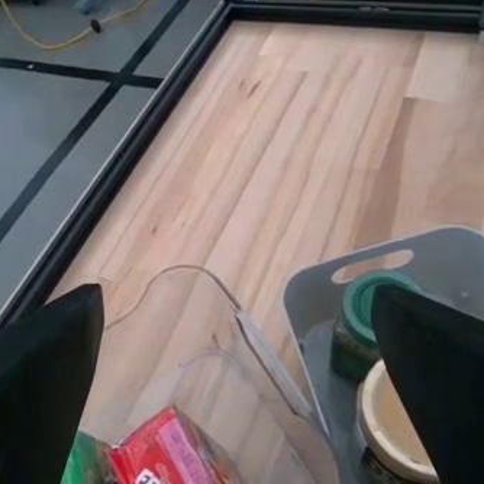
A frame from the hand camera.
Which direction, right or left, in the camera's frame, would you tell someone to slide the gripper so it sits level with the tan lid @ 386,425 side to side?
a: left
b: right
b
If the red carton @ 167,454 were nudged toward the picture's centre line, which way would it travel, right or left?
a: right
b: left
a
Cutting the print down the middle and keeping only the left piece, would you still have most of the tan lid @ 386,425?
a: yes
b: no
b
